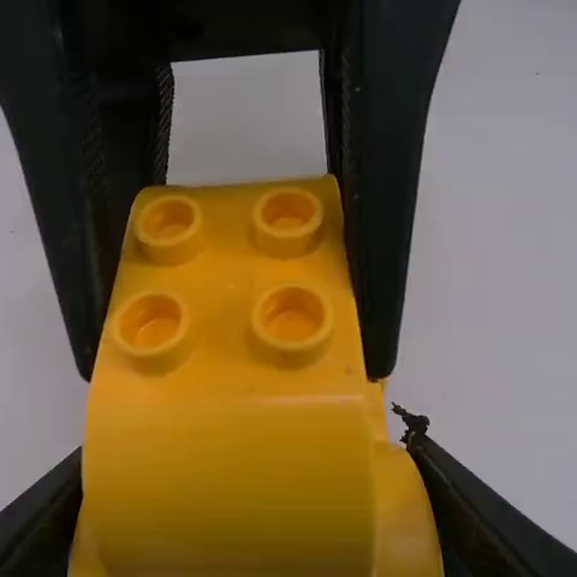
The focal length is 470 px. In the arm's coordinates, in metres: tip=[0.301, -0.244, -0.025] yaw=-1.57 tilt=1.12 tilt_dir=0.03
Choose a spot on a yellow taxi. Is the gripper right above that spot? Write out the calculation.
Yellow taxi: at (224, 470)
Where the gripper would land: (254, 463)
Gap right in the image ≈ -0.001 m
Gap up in the image ≈ -0.013 m
Image right, in the arm's axes = (cos(yaw), sin(yaw)) = (cos(-1.57), sin(-1.57)) = (0.001, -1.000)
Image up, in the arm's axes = (-sin(yaw), cos(yaw)) = (1.000, 0.001)
Move = gap right * image right + gap up * image up = -0.001 * (0.001, -1.000) + (-0.013) * (1.000, 0.001) = (-0.013, 0.001) m
Target = tip + move = (0.301, -0.244) + (-0.013, 0.001) = (0.288, -0.243) m
Distance to move = sqrt((-0.013)^2 + 0.001^2) = 0.013 m
Lined up (within 0.02 m)? 0.013 < 0.02, so yes
